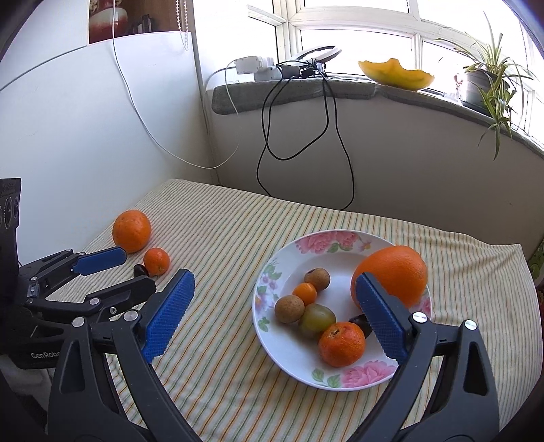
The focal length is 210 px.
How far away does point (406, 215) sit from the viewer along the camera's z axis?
0.451m

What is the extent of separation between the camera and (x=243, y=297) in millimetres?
215

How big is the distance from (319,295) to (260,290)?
0.063 metres

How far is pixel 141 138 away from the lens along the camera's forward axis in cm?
38.2

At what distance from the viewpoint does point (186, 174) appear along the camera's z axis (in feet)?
1.761

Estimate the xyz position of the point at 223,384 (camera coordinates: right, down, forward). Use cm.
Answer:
(-4.4, 15.0, 13.6)

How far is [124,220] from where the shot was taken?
0.262 metres

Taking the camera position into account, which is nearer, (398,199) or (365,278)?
(365,278)

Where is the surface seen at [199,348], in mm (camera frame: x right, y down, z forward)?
(-73, 130, 165)

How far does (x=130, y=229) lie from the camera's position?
0.848 ft

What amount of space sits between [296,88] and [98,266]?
46.1 centimetres

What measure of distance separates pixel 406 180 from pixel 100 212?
0.670m

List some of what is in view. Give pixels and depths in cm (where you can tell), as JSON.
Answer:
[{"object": "white floral-rimmed plate", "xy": [340, 238], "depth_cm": 23.4}, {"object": "small dark fruit", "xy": [140, 270]}, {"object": "white power adapter", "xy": [252, 65], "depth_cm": 42.5}]

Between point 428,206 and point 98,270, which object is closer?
point 98,270

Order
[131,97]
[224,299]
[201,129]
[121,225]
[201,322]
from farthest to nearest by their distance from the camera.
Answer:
[201,129]
[131,97]
[121,225]
[224,299]
[201,322]

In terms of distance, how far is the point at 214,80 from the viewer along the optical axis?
1.634 feet

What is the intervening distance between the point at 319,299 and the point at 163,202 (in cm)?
34.7

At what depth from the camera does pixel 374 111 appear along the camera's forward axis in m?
0.352
